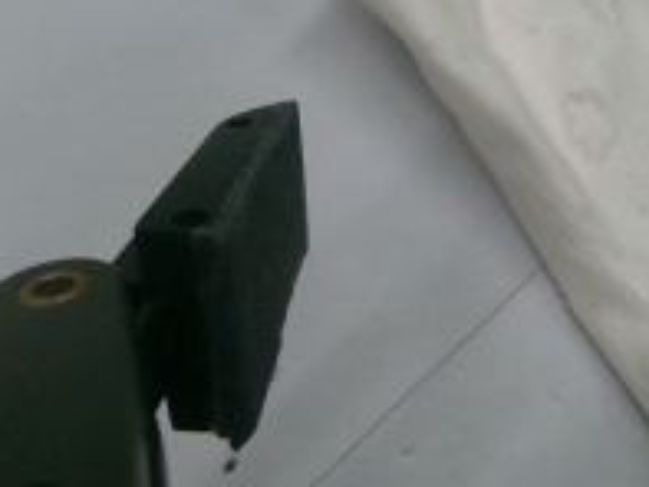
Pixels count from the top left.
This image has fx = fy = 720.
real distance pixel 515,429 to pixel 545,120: 3 inches.
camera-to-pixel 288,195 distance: 4 inches.
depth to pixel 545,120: 6 inches.
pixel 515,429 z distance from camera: 6 inches.
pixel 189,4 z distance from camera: 8 inches.
